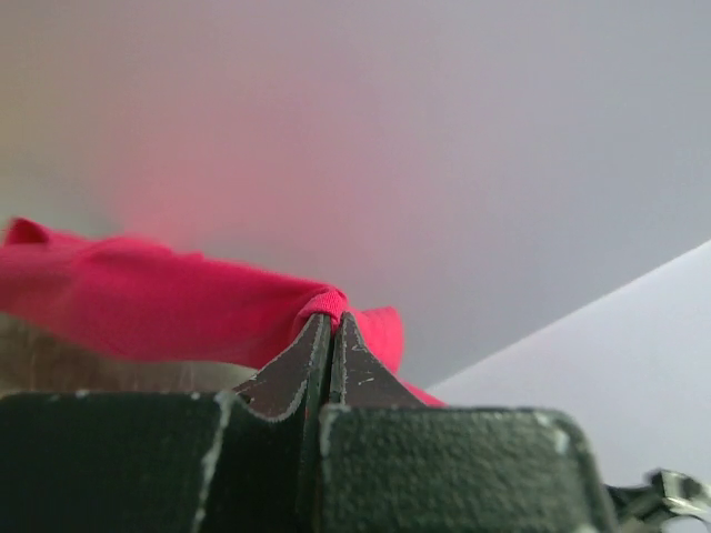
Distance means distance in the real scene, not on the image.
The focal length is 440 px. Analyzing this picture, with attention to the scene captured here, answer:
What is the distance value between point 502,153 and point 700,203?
0.461 m

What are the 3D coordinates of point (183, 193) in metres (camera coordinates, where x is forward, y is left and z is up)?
(0.600, 0.235, 0.105)

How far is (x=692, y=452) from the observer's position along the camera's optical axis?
28.80 inches

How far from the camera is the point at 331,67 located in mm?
521

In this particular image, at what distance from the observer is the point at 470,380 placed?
1.040 meters

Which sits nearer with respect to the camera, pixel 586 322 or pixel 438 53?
pixel 438 53

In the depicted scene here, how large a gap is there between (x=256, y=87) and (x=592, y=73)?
45.6 centimetres

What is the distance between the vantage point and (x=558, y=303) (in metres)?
0.938

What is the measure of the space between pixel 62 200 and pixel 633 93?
81.4cm

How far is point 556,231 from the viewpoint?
78.7 centimetres

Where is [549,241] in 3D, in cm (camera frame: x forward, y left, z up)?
(80.2, -36.2, 5.2)

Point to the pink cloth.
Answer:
(144, 305)

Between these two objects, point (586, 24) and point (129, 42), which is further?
point (586, 24)

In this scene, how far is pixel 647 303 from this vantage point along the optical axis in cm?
88.8

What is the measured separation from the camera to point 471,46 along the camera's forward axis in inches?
21.09

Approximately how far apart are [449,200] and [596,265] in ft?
1.312

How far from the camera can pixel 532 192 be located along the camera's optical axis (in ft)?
2.346
